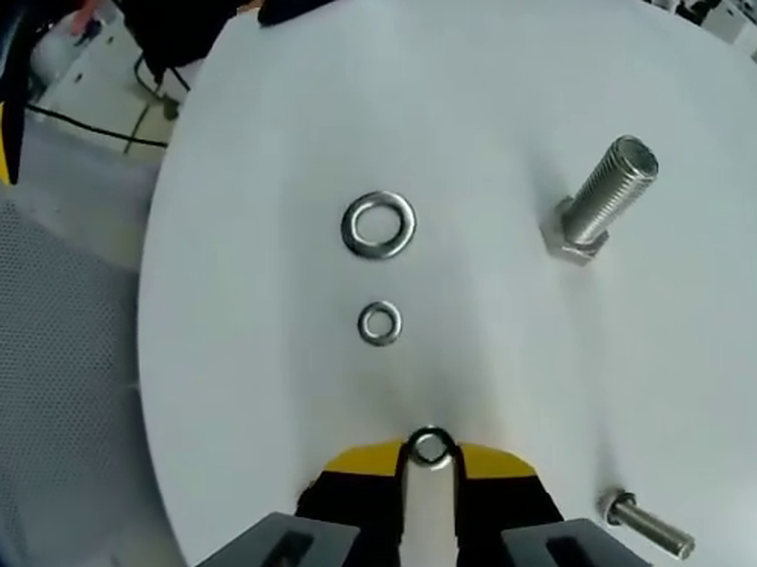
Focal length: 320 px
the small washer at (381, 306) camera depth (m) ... 0.14
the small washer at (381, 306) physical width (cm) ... 2
